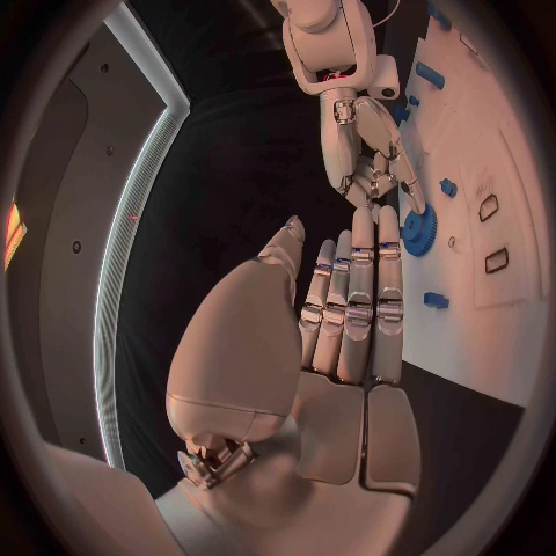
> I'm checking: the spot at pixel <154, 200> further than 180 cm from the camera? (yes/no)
No.
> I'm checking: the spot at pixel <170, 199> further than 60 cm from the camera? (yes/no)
Yes.
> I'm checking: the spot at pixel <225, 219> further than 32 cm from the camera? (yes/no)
Yes.
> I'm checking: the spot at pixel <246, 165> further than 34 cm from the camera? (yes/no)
Yes.
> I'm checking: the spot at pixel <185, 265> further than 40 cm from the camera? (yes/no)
Yes.
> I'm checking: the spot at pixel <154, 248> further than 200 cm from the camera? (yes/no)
No.
